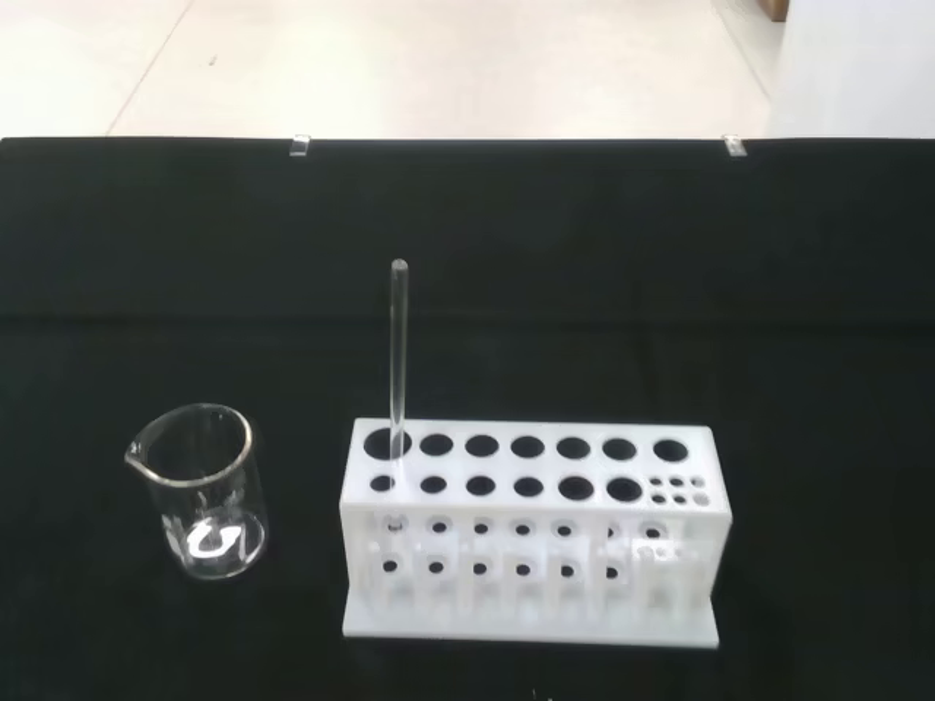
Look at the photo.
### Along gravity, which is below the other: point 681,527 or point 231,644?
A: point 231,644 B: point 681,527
A

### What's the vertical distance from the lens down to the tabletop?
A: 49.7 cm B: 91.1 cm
A

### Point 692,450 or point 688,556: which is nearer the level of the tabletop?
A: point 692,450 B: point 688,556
B

